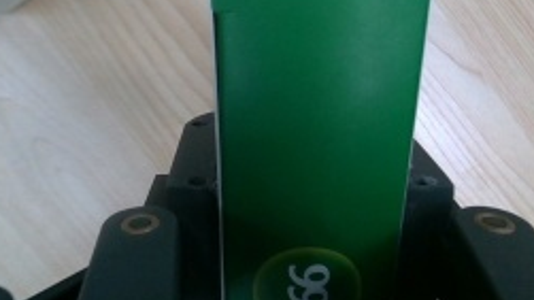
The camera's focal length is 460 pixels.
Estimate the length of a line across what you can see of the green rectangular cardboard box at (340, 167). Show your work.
Physical size: about 2.9 cm
Edges: (220, 167), (407, 167)
Apparent size = 407 - 220 = 187 px
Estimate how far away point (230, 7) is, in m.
0.064
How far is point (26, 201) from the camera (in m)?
0.271
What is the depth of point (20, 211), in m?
0.272
